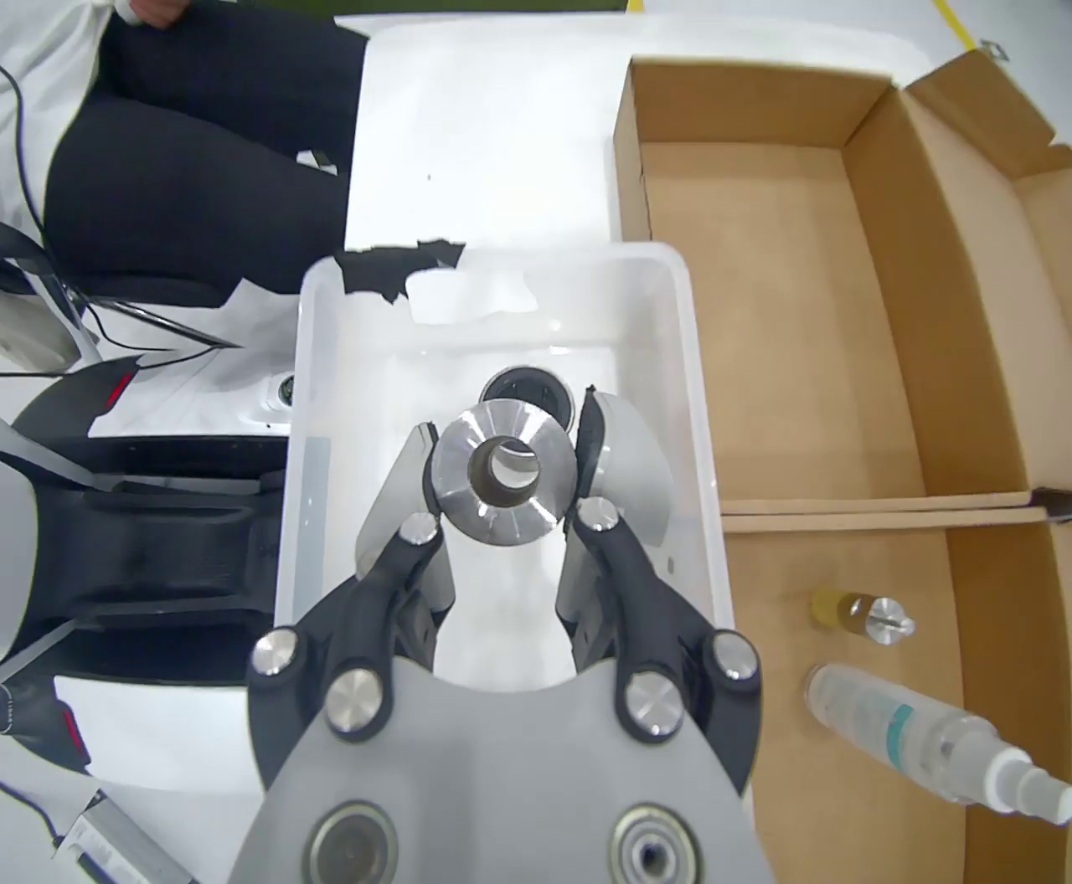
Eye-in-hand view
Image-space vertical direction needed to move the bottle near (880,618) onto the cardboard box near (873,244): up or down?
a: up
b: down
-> a
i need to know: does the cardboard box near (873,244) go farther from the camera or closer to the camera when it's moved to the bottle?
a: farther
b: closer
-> b
